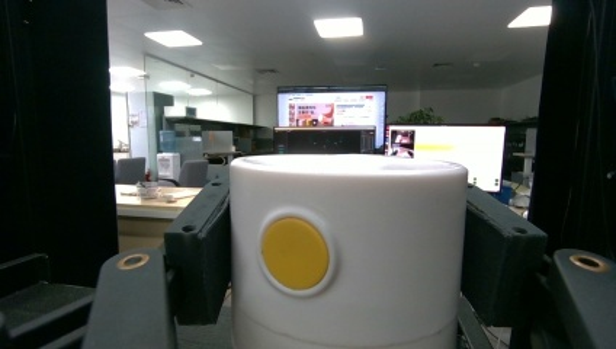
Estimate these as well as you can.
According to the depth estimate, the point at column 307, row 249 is 0.06m from the camera.
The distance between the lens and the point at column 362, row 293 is 0.06m.
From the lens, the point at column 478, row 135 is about 1.67m away.
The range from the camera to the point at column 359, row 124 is 4.34m.
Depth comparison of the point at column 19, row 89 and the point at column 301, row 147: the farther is the point at column 301, row 147.
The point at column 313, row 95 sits 4.38m from the camera.
